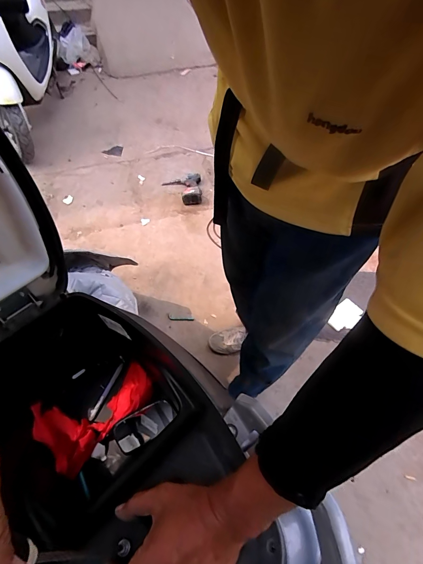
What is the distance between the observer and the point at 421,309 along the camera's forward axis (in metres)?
0.190

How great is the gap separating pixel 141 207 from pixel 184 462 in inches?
60.80

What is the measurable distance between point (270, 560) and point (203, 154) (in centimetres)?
204.7

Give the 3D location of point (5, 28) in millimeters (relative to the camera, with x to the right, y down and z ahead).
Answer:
(-1077, -1325, 1586)

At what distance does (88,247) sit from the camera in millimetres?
1548

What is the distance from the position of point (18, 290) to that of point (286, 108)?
0.616 meters

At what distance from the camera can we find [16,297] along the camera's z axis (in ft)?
2.075

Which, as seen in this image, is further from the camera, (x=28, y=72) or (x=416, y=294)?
(x=28, y=72)

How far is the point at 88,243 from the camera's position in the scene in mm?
1556

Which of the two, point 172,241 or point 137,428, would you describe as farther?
point 172,241

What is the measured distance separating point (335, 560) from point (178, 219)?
153.5cm

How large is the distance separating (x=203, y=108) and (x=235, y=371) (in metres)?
2.048

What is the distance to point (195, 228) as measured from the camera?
162.7 cm

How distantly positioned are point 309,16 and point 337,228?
35.1 cm

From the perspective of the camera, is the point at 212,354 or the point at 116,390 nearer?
the point at 116,390

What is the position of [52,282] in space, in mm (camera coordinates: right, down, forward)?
(-351, 1, 671)

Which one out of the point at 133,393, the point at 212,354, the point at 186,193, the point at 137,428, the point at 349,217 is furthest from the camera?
the point at 186,193

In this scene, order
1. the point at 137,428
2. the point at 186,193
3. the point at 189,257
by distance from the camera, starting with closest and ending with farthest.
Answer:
the point at 137,428 → the point at 189,257 → the point at 186,193

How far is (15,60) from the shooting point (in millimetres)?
1688

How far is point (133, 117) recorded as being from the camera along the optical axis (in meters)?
2.251

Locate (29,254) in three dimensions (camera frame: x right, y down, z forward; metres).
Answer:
(-0.383, -0.057, 0.638)

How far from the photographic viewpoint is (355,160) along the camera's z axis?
0.275 meters

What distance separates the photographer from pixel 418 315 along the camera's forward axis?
0.632 feet
